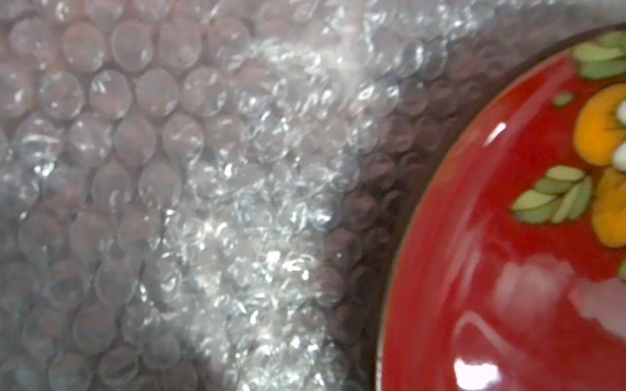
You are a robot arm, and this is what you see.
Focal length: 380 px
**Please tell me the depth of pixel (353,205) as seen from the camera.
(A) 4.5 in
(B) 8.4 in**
(A) 4.5 in

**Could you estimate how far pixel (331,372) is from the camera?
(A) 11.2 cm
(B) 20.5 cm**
(A) 11.2 cm

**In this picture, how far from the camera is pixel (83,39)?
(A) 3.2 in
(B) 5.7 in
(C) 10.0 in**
(A) 3.2 in

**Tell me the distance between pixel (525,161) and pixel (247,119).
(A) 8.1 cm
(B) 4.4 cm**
(A) 8.1 cm

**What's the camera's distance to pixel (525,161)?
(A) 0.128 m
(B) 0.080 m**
(A) 0.128 m

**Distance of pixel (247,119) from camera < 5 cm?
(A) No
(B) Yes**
(A) No

